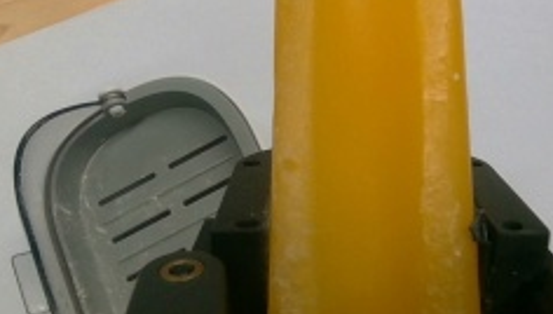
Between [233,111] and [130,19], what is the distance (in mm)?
111

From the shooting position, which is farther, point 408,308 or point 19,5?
point 19,5

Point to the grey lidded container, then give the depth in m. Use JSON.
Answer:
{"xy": [127, 193], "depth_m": 0.204}

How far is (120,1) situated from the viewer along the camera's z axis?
274mm

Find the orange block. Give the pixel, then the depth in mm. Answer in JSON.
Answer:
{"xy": [369, 214], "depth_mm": 79}

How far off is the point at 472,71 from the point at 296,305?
0.714ft

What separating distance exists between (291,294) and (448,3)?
5.8cm

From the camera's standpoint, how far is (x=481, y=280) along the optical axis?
0.253 feet

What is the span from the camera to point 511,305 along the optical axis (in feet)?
0.251

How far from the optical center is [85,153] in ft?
0.683

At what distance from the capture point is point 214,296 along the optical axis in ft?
0.235

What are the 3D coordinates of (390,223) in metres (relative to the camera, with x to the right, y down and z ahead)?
(0.018, 0.011, 0.079)

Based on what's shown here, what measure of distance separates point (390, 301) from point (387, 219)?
0.013 metres

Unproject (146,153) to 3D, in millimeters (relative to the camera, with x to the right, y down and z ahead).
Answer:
(-50, -1, 206)

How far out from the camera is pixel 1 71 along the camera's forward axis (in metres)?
0.258

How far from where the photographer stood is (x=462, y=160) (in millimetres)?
82

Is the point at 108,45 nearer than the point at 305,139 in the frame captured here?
No

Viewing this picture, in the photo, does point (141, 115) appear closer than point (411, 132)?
No

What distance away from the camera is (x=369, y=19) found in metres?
0.091
